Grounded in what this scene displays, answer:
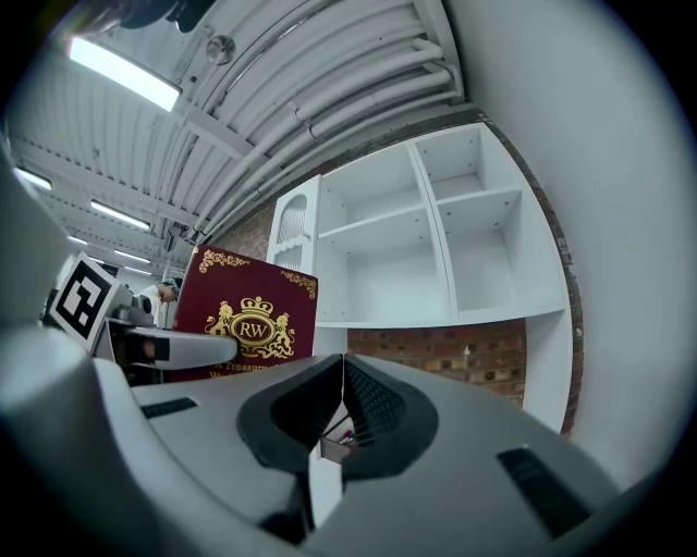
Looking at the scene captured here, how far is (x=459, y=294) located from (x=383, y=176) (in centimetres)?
58.0

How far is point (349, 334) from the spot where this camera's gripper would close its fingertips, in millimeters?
708

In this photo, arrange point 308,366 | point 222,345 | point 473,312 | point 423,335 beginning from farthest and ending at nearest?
point 423,335 > point 473,312 > point 222,345 > point 308,366

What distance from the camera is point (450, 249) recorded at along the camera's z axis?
0.574 metres

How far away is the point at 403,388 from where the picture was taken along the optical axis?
6.3 cm

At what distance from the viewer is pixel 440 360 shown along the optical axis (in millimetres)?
556

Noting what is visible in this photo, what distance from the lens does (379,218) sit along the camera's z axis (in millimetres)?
485

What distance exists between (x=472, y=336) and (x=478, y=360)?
9.7 cm

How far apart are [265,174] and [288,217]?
3.155 feet

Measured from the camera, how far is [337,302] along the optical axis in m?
0.656

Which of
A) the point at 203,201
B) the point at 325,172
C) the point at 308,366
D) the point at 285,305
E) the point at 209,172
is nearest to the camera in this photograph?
the point at 308,366

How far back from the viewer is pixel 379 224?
1.673ft

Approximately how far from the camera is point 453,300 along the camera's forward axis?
0.338 m

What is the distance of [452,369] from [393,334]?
0.910 feet

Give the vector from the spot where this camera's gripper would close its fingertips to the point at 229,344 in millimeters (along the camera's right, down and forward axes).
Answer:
(-102, 10, 20)

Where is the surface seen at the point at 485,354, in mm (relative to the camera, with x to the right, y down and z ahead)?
(514, 292, 477)

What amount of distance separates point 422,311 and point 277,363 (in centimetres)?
55.4

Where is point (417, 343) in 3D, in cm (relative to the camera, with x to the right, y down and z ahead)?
(28.4, 27.4, 61.6)

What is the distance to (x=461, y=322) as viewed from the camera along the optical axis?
12.52 inches

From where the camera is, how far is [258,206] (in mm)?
1688

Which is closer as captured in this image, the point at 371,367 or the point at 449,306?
the point at 371,367

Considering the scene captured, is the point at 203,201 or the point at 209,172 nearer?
the point at 209,172

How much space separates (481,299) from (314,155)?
146.6cm

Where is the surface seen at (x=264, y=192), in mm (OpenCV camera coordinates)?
(-882, -888, 1515)

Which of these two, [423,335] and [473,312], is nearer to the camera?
[473,312]

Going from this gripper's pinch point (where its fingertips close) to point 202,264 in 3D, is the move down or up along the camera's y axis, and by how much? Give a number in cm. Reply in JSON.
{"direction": "up", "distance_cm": 6.5}

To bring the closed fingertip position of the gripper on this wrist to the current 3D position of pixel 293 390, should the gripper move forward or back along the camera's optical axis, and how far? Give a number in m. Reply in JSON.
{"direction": "back", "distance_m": 0.047}
